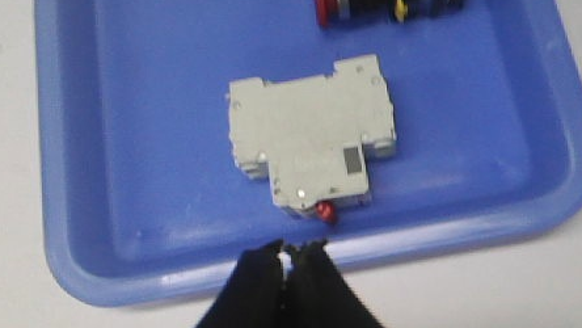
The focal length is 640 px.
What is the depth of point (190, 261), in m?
0.314
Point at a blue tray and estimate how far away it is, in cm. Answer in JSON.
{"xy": [147, 28], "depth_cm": 37.2}
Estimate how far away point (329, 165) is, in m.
0.294
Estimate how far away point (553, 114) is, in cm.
29.4
